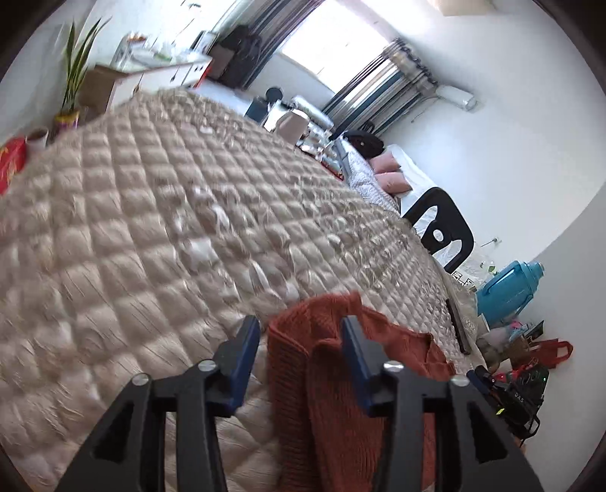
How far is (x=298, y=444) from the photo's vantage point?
10.6cm

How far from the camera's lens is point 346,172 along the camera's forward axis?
2.272 meters

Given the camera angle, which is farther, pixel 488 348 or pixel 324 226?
pixel 488 348

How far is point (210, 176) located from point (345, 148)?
283.0 centimetres

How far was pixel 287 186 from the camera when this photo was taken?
29.3cm

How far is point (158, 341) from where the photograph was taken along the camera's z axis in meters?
0.104

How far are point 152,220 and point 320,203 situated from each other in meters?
0.237

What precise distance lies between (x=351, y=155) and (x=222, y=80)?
7.325 feet

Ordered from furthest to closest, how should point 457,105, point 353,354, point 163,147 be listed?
point 457,105 > point 163,147 > point 353,354

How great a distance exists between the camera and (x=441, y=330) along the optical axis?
15.39 inches

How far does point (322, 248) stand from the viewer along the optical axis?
262 mm

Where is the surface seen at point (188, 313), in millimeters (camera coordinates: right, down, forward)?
(-66, 32, 125)

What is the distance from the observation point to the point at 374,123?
11.407 ft

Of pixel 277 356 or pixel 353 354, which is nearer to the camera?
pixel 353 354

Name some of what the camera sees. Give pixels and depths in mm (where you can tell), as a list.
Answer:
- rust-red knitted garment (303, 363): 130 mm
- blue jug (508, 288)
- beige quilted table cover (152, 212): 142 mm

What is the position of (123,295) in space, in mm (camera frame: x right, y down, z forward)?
(-99, 19, 102)

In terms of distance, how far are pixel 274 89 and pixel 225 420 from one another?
8.312 feet

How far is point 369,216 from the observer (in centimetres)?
44.8
